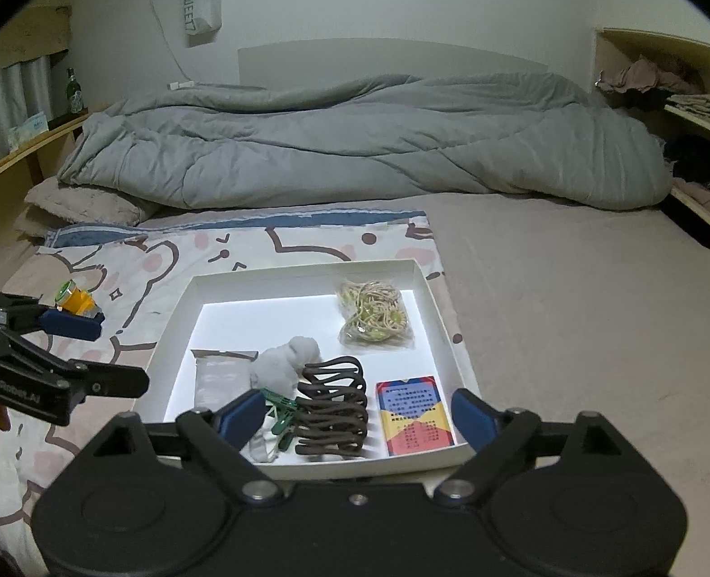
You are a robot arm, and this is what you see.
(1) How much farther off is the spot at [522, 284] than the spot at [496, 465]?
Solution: About 42.2 centimeters
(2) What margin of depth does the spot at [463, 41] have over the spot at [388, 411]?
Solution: About 64.1 centimeters
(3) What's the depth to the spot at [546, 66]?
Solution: About 93.8 centimeters
